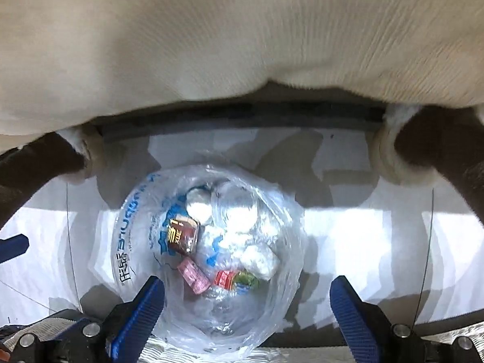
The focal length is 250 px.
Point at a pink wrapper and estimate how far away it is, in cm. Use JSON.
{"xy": [195, 277], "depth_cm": 39.5}
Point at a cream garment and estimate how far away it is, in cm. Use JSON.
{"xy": [94, 60], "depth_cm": 7.3}
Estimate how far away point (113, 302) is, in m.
0.485
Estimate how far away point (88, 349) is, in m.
0.060
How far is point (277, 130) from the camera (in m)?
0.384
